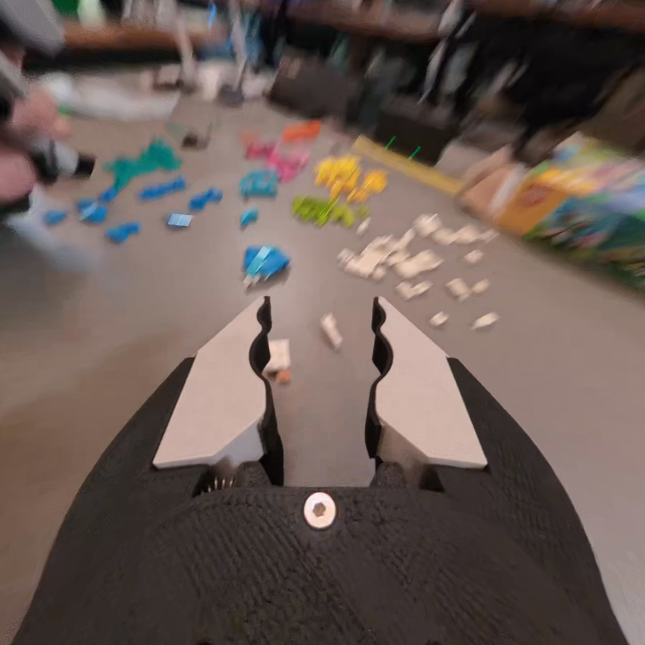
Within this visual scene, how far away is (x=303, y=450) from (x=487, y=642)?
13.1 cm

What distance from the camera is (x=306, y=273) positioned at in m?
0.257

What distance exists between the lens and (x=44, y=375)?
6.89 inches

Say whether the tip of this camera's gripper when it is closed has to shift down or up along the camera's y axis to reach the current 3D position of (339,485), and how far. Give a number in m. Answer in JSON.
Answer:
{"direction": "down", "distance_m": 0.104}

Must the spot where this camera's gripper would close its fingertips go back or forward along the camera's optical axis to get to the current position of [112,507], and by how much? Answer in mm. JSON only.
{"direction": "back", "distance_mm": 99}

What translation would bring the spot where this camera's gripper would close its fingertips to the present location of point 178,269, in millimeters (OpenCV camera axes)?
(-131, -35, 93)

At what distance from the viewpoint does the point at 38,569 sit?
0.119 meters

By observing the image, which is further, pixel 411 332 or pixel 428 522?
pixel 411 332

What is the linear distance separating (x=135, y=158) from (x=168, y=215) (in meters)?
0.181

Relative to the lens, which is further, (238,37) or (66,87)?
(238,37)

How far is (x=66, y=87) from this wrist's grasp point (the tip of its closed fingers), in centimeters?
72.9

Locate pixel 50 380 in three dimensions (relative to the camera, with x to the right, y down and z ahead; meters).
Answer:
(-0.174, 0.037, 0.173)

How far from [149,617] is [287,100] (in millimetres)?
848

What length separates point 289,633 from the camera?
3.8cm

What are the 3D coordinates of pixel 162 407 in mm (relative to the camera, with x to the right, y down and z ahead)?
(-44, 24, 75)

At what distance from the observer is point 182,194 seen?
0.329 m

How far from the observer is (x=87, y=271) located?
0.237 meters

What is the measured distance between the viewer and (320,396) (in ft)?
0.595

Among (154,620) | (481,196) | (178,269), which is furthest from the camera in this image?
(481,196)

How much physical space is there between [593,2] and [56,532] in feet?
6.002

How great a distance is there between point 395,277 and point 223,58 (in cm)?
143.0

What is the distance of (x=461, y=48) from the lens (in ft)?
4.163

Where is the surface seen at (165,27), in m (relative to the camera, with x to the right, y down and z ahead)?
(-0.390, -0.733, 0.671)

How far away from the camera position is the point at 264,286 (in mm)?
242

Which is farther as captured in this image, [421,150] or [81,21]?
[81,21]

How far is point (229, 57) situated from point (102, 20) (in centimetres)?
71.4

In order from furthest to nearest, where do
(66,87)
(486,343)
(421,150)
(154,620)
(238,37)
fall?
(238,37) > (66,87) > (421,150) > (486,343) > (154,620)
